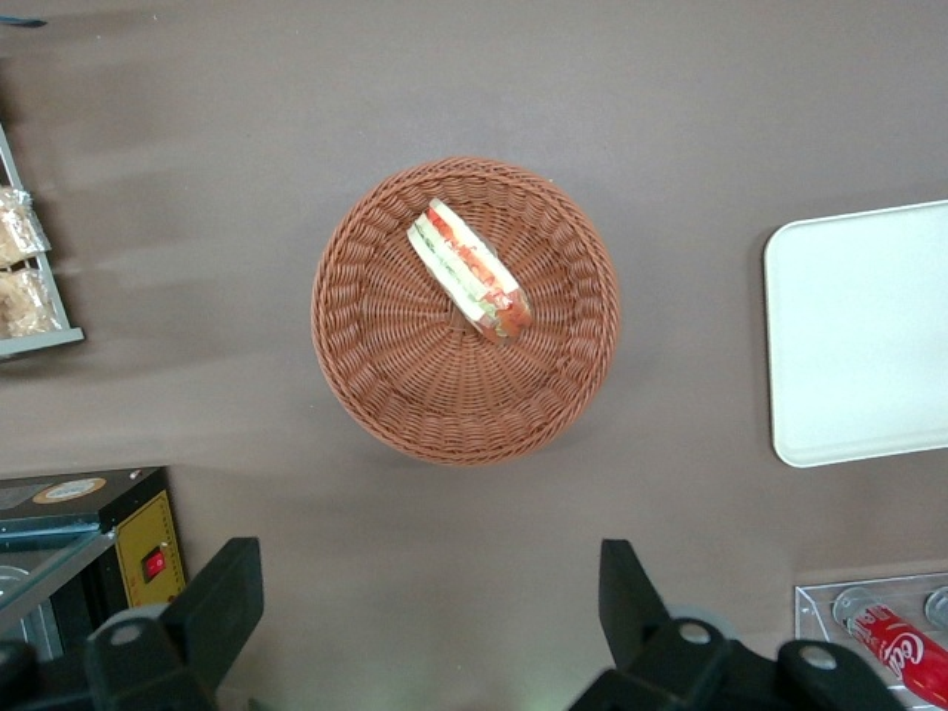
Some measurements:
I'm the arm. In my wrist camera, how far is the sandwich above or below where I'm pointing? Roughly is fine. up by 8 centimetres
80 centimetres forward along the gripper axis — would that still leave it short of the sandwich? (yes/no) no
